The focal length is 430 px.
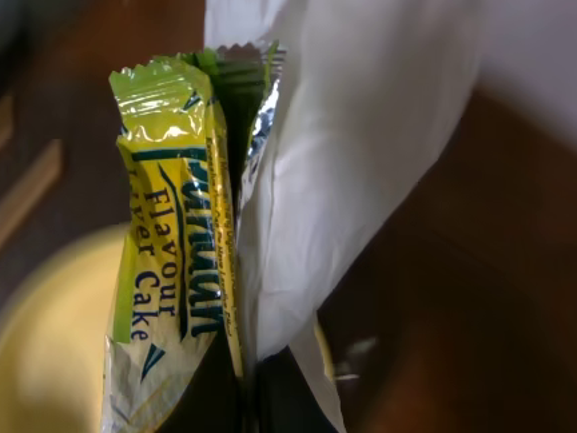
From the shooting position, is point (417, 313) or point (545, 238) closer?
point (417, 313)

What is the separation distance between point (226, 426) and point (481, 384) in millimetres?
260

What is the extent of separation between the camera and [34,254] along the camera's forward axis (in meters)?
0.24

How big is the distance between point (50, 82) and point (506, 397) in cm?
34.5

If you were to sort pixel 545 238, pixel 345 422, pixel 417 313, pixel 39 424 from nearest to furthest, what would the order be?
pixel 39 424 → pixel 345 422 → pixel 417 313 → pixel 545 238

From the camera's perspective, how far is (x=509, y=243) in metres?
0.30

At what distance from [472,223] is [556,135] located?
3.74 inches

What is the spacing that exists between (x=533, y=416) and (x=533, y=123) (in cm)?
19.2

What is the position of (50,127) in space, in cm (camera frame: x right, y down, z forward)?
(-14.9, -5.5, 25.5)

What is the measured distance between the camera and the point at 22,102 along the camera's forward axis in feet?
0.83

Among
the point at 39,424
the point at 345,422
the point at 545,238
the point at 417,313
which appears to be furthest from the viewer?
the point at 545,238

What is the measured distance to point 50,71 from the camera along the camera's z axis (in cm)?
26.2

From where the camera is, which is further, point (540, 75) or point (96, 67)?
point (540, 75)

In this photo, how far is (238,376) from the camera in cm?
7.4

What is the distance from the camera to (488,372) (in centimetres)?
28.0

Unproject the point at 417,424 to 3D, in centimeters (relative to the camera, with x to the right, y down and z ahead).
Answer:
(7.4, 12.2, 26.5)

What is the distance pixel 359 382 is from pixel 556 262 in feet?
0.51

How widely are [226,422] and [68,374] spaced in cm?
21.1

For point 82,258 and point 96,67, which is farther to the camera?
point 96,67

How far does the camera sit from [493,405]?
10.86 inches

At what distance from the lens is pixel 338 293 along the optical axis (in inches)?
10.70

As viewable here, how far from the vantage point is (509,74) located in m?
0.32

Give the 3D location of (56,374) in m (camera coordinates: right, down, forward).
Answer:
(-0.128, 0.088, 0.229)
